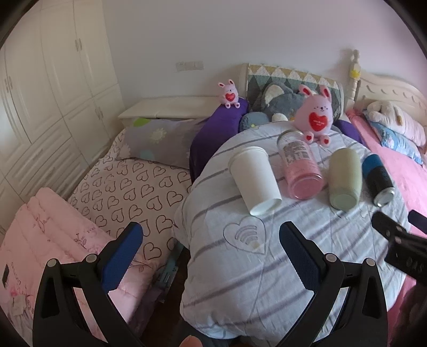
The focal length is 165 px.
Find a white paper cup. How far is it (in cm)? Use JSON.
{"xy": [253, 179], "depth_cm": 23.2}
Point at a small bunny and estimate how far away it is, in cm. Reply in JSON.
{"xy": [230, 94], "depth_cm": 84.1}
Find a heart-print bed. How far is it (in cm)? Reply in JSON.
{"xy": [127, 187], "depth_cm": 90.9}
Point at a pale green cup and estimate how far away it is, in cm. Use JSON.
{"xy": [344, 179], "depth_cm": 21.2}
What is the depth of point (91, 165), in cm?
143.0
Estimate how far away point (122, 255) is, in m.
0.075
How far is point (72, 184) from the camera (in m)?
1.230
